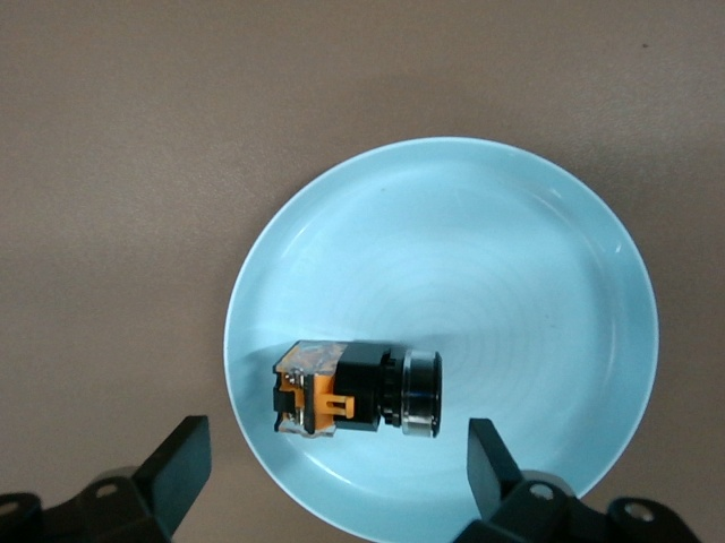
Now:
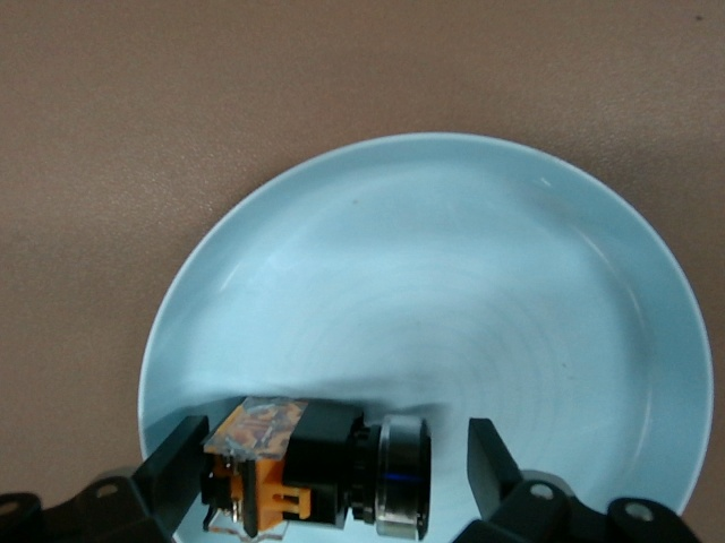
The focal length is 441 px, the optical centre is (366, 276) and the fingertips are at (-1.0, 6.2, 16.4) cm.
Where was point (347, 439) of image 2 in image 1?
[380, 364]
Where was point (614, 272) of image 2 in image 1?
[588, 247]
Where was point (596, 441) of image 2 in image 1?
[573, 376]
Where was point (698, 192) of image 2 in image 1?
[650, 180]
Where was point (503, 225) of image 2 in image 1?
[498, 209]
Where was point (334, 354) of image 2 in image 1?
[367, 307]
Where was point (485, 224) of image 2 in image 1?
[484, 208]
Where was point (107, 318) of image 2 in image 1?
[195, 281]
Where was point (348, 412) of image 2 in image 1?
[378, 348]
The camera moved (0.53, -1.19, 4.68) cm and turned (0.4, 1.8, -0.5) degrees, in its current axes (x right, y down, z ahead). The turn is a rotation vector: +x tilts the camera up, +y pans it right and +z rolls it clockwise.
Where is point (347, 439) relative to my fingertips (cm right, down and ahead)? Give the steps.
In image 1: (380, 364)
Lens distortion: small
Corrected for the turn = (380, 364) rotated by (-0.4, -1.8, 0.5) degrees = (365, 367)
Disparity in y = 367 − 439 = -72 px
Pixels from centre = 367 − 276 = 91 px
Depth = (focal length × move down − pixels from centre × move ahead) ÷ disparity = (441 × (-1.19) − 91 × 4.68) ÷ (-72) = (-524.79 − 425.88) ÷ (-72) = -950.67 ÷ (-72) = 13.2 cm
Right of the camera = (x − centre x) × depth ÷ focal length = (347 − 366) × 13.2 ÷ 441 = -0.6 cm
Down from the camera = (y − centre y) × depth ÷ focal length = (439 − 276) × 13.2 ÷ 441 = 4.9 cm
Offset = (right, down, depth) − fingertips = (-0.6, 4.9, 13.2) − (-1.0, 6.2, 16.4) = (0.4, -1.3, -3.2) cm
Between the fingers? maybe
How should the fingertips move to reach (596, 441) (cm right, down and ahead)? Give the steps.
In image 1: (573, 376)
Lens distortion: small
Corrected for the turn = (573, 376) rotated by (-0.4, -1.8, 0.5) degrees = (556, 380)
Disparity in y = 380 − 441 = -61 px
Pixels from centre = 380 − 276 = 104 px
Depth = (focal length × move down − pixels from centre × move ahead) ÷ disparity = (441 × (-1.19) − 104 × 4.68) ÷ (-61) = (-524.79 − 486.72) ÷ (-61) = -1011.51 ÷ (-61) = 16.6 cm
Right of the camera ≈ 8.8 cm
Down from the camera ≈ 6.3 cm
Offset = (right, down, depth) − fingertips = (8.8, 6.3, 16.6) − (-1.0, 6.2, 16.4) = (9.8, 0.1, 0.2) cm
Between the fingers? no
